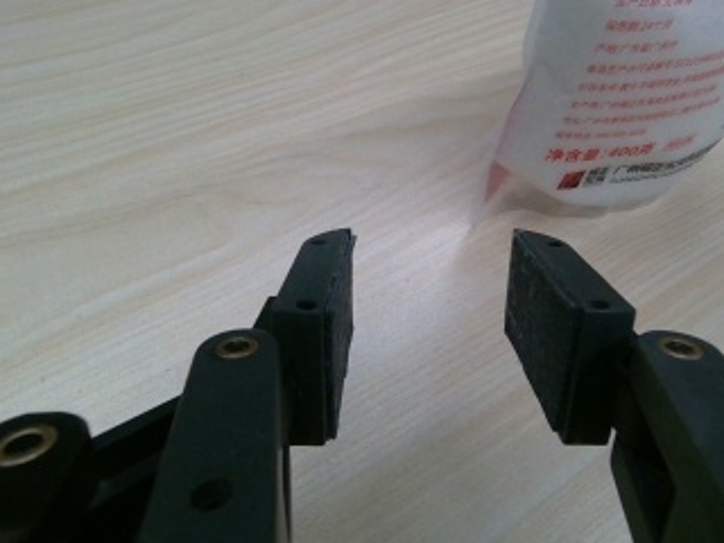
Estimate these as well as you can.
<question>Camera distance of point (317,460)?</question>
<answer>Somewhere near 137 mm.</answer>
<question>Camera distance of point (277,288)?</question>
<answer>Somewhere near 168 mm.</answer>
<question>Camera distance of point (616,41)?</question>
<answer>Somewhere near 121 mm.</answer>
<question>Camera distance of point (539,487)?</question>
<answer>Somewhere near 133 mm.</answer>
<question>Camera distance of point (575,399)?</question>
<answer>Somewhere near 80 mm.</answer>
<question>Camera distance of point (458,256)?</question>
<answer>Somewhere near 175 mm.</answer>
